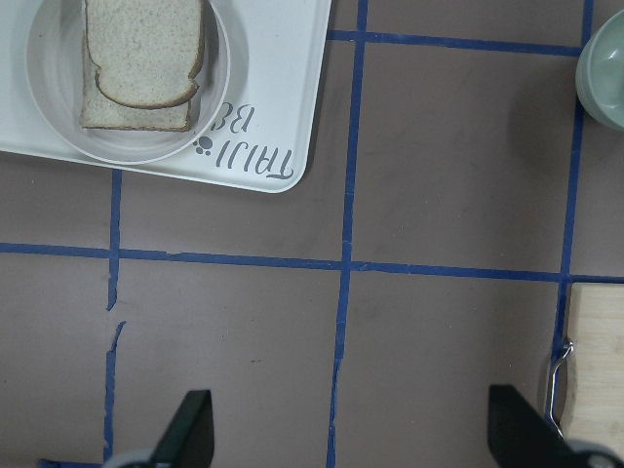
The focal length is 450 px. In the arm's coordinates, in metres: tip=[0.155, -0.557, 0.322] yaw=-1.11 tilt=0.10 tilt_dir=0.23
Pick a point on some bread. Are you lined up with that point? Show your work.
Bread: pixel (143, 43)
Where the gripper would land: (319, 285)
Offset right in the picture ~ -0.159 m
Offset up in the picture ~ 0.236 m
Picture right, in the arm's axes = (cos(yaw), sin(yaw)) = (cos(-1.11), sin(-1.11)) = (0.445, -0.896)
Picture up, in the arm's axes = (-sin(yaw), cos(yaw)) = (0.896, 0.445)
Move = offset right * picture right + offset up * picture up = -0.159 * (0.445, -0.896) + 0.236 * (0.896, 0.445) = (0.141, 0.247) m
Goal = tip + move = (0.155, -0.557) + (0.141, 0.247) = (0.296, -0.310) m
Distance to move = sqrt(0.141**2 + 0.247**2) = 0.284 m
Lined up (within 0.02 m)? 0.284 >= 0.02, so no
